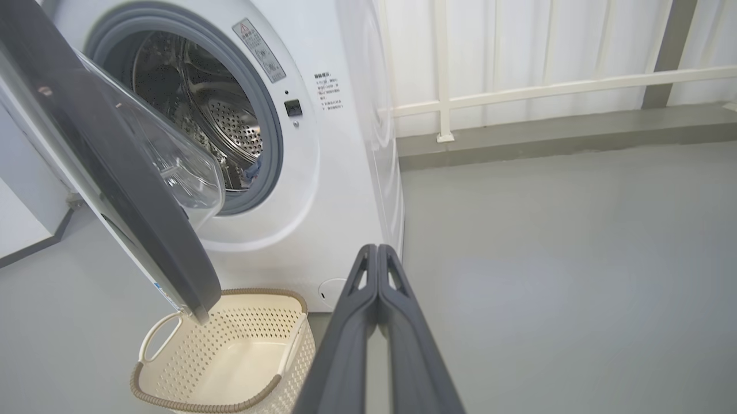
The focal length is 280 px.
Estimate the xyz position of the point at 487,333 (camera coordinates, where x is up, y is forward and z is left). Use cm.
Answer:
(-23.6, 51.4, -22.0)

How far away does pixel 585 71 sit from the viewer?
1008 mm

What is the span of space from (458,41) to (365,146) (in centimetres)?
84.6

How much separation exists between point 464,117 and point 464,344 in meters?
0.942

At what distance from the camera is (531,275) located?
609 mm

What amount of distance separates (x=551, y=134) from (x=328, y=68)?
1.042 metres

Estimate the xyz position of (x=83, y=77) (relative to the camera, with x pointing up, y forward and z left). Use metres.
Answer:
(0.084, 0.177, 0.188)

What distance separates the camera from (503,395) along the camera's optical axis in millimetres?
420

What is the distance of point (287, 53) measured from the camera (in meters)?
0.353

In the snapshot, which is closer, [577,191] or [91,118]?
[91,118]

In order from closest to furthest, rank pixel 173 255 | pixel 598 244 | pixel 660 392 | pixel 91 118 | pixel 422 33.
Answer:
pixel 91 118
pixel 173 255
pixel 660 392
pixel 598 244
pixel 422 33

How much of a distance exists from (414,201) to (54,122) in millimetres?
881

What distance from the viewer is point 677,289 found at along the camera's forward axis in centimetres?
50.1

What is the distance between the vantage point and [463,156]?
1.114m

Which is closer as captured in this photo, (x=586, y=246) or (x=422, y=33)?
(x=586, y=246)

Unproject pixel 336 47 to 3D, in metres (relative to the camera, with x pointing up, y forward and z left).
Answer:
(0.185, 0.329, 0.036)

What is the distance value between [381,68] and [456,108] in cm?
60.3

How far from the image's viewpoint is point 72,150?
7.02 inches

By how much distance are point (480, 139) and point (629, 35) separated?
0.593 meters

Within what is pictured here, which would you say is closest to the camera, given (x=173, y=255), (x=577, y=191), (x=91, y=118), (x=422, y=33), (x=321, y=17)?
(x=91, y=118)

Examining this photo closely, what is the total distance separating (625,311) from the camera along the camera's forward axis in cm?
49.2

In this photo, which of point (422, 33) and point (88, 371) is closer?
point (88, 371)

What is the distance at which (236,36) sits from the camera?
35.2 cm
